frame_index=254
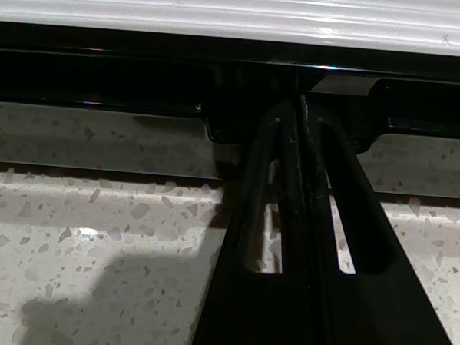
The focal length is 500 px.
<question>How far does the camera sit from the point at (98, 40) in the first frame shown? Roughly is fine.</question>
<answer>12 cm</answer>
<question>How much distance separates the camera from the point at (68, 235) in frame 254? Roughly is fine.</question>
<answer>17 cm</answer>
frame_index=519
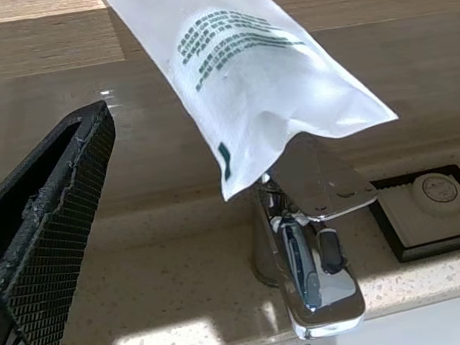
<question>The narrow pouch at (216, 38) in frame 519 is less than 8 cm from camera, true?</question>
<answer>no</answer>
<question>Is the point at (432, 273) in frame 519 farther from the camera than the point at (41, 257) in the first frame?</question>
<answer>yes</answer>
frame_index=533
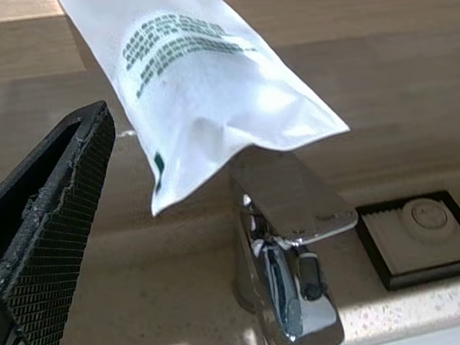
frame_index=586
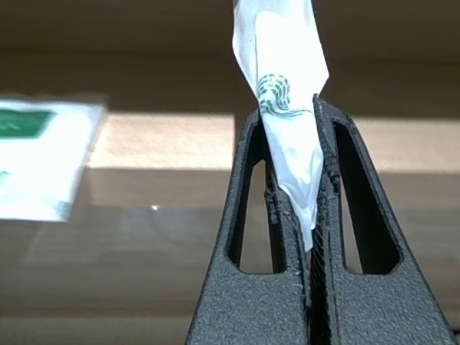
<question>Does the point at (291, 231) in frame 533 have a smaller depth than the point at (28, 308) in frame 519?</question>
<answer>no</answer>
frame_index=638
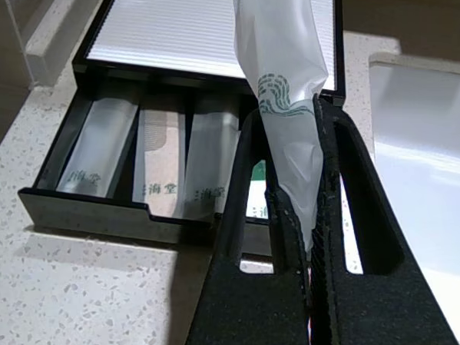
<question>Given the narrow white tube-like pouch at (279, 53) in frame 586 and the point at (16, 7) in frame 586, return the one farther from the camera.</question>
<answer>the point at (16, 7) in frame 586</answer>
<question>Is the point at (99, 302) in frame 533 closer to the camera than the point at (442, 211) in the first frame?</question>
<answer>no</answer>
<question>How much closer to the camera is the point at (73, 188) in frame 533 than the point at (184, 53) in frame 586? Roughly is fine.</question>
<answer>26 cm</answer>
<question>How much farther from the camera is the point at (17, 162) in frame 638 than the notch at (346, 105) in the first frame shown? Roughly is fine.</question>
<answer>29 cm</answer>
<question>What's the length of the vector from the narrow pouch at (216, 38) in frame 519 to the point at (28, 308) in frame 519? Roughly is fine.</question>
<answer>7 cm</answer>
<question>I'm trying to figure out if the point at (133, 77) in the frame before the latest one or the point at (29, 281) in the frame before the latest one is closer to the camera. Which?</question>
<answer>the point at (133, 77) in the frame before the latest one</answer>
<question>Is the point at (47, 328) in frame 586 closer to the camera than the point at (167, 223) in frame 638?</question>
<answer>no</answer>
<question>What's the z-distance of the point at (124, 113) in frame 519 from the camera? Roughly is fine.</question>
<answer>38 cm</answer>
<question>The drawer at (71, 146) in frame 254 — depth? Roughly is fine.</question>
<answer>15 cm</answer>
